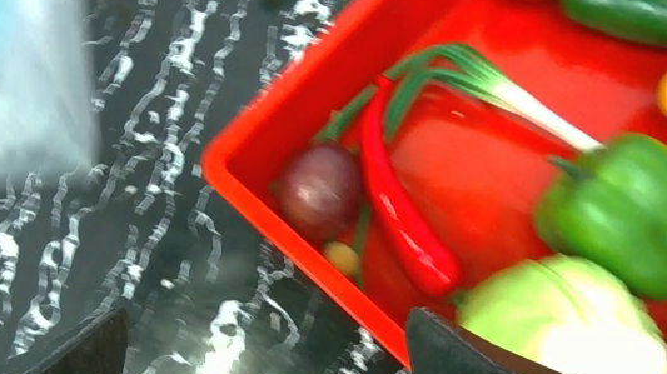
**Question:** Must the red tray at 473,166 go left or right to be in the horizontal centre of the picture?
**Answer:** left

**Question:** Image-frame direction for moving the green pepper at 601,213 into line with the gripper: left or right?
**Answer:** left

